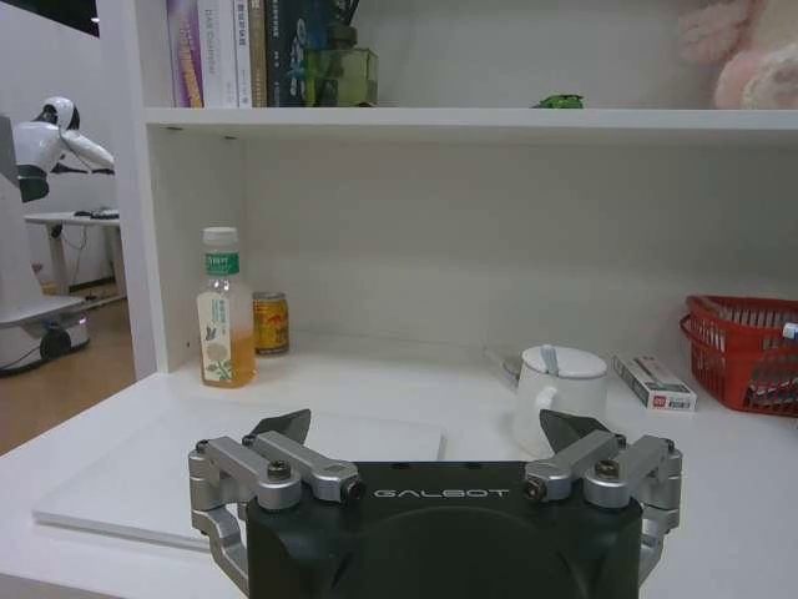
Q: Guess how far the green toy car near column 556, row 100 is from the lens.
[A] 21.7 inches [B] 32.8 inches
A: [A]
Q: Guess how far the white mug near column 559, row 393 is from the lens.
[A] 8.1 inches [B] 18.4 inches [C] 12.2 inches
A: [B]
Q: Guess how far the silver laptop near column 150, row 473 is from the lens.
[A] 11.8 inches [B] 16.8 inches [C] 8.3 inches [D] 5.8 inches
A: [B]
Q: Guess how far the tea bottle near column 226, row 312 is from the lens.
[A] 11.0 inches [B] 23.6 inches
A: [B]
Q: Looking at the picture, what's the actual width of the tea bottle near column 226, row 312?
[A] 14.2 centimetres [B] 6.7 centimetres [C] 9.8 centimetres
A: [B]
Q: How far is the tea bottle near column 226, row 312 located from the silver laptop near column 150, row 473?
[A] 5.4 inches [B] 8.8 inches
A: [B]
